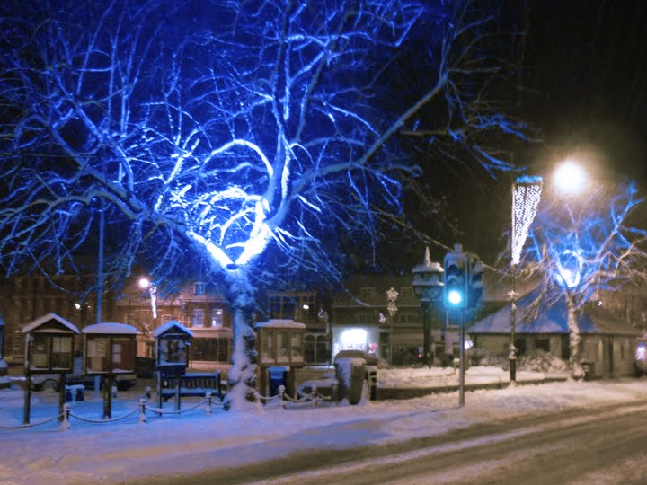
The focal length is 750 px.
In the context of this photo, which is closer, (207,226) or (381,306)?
(207,226)

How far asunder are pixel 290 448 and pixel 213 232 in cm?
1088

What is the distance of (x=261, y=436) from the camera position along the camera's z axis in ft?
55.8

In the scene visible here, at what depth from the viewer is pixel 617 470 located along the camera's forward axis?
13.4m

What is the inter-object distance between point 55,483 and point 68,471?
1.00 m

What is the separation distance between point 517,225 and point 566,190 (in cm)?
707

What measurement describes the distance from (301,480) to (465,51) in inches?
542

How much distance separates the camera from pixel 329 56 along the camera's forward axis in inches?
834

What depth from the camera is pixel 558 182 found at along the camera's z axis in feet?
114

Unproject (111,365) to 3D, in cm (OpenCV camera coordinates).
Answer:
(-581, 337, 2024)

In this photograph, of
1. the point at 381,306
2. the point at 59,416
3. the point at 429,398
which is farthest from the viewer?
the point at 381,306

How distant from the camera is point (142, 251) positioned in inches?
879

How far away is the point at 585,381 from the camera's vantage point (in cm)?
4394

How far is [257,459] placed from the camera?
14.3m

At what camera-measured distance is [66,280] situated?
78.2 meters

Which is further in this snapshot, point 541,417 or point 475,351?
point 475,351

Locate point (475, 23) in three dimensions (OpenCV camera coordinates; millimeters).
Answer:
(4259, -6144, 21223)

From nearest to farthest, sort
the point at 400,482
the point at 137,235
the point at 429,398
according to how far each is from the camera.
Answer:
the point at 400,482 → the point at 137,235 → the point at 429,398

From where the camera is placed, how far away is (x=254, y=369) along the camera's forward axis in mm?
22574

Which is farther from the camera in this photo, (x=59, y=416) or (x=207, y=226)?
(x=207, y=226)

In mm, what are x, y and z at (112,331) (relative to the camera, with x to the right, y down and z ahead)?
(-5986, 2540, 20939)

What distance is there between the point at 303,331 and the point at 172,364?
5618mm

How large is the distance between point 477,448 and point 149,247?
56.5 ft
